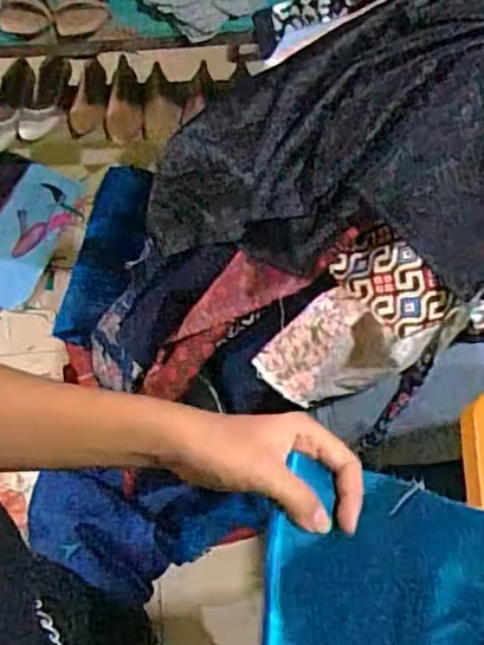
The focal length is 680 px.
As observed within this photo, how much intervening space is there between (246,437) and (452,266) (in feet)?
1.183

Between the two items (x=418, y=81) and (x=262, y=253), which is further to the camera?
(x=262, y=253)

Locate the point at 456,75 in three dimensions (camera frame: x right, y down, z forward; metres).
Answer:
(0.209, -0.242, 0.671)

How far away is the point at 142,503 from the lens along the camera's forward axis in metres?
1.215

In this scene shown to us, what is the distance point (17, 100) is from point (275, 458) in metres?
1.361

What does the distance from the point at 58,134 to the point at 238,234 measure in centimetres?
91.9

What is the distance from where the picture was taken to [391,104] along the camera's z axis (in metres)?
0.693

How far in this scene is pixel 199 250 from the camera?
89.1 centimetres

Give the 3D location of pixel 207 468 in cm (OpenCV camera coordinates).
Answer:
(-2.1, 8.5, 40.4)

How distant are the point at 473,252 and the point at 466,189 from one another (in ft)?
0.199

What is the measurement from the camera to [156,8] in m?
1.118

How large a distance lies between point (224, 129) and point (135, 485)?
685mm

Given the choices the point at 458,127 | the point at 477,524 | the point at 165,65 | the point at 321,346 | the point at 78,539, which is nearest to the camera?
the point at 477,524

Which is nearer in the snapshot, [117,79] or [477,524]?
[477,524]

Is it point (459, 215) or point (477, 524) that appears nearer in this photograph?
point (477, 524)

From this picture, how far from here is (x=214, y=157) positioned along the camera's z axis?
79.7 cm

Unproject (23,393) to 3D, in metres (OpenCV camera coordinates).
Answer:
(-0.140, 0.045, 0.431)

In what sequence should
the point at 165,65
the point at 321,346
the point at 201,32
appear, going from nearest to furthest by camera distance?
1. the point at 321,346
2. the point at 201,32
3. the point at 165,65

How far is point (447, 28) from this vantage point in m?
0.710

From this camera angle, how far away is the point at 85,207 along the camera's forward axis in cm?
169.3

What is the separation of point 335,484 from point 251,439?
0.057 meters

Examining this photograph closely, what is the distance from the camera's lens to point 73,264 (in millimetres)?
1604

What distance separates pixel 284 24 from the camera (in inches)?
44.21
